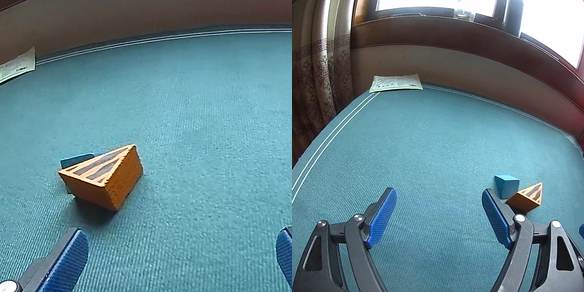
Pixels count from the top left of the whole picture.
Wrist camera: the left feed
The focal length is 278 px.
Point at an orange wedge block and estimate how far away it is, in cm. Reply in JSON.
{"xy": [101, 181], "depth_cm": 17.1}
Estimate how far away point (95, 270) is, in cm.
15.7
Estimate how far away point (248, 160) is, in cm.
20.7
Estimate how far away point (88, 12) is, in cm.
45.2
